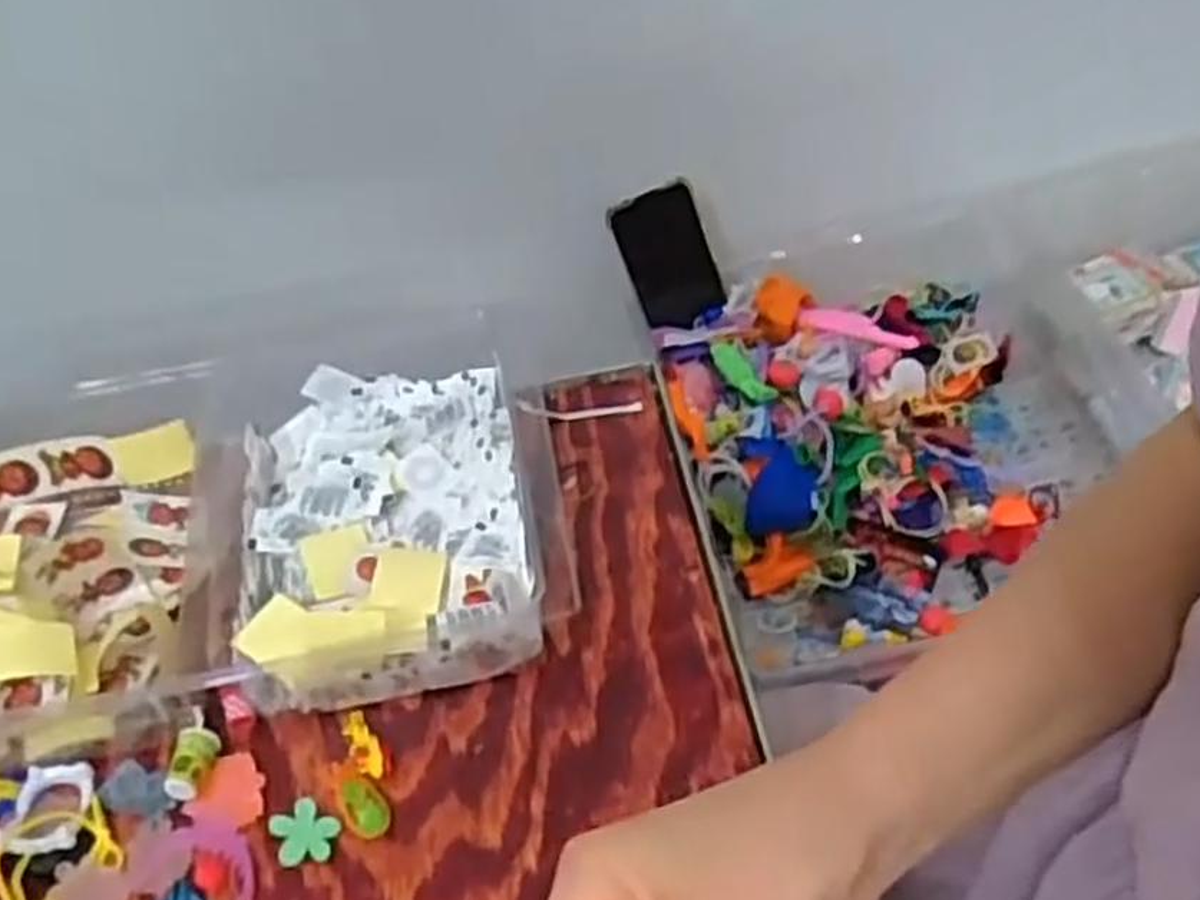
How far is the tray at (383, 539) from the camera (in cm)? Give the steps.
Opposite edges: (405, 319), (403, 697)
True span ≈ 18.4 cm
Span in the image = √((405 - 403)² + (697 - 319)²) = 378 px
Focal length ≈ 1140 px
Distance = focal length · true span / span in the image = 1140 · 18.4 / 378 = 55.5 cm
